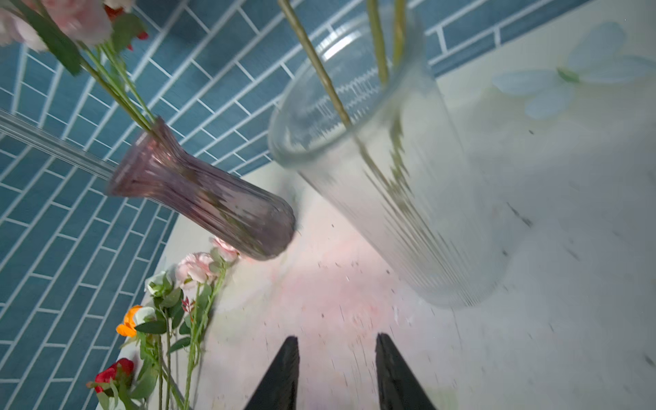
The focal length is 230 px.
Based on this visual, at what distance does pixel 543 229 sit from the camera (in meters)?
0.20

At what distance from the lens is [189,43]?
37.0 cm

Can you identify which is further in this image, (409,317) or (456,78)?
(456,78)

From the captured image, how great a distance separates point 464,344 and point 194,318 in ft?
1.34

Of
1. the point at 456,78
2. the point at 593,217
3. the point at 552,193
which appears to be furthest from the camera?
the point at 456,78

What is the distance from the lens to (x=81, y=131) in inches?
21.76

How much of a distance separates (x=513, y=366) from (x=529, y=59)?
0.32 metres

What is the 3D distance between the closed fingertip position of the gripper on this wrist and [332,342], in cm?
18.6

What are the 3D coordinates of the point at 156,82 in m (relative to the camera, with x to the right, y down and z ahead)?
(-0.324, -0.225, 0.431)

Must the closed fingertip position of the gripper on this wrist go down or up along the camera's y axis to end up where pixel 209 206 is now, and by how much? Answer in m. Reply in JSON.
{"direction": "up", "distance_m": 0.057}

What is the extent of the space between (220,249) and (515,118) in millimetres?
455

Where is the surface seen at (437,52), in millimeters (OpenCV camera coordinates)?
(157, -217, 337)

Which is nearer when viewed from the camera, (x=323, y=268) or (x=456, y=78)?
(x=323, y=268)

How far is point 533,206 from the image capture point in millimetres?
207

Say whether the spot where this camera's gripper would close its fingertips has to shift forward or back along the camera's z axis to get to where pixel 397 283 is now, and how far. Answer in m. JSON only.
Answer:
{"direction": "forward", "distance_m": 0.151}

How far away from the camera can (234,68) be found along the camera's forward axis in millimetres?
395

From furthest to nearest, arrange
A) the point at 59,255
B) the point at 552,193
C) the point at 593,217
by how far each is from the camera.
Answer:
1. the point at 59,255
2. the point at 552,193
3. the point at 593,217

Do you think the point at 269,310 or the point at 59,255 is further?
the point at 59,255

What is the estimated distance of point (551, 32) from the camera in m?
0.28

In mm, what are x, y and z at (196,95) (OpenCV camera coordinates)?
(-259, -210, 447)

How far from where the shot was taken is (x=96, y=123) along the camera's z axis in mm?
527

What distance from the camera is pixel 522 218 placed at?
20.8 centimetres

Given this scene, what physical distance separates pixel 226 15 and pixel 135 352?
657 mm

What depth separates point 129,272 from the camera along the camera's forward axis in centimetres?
64.9

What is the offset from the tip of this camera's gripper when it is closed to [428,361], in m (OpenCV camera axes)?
(0.086, 0.072, 0.106)

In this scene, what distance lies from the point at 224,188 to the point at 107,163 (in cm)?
59.9

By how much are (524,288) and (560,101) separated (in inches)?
7.29
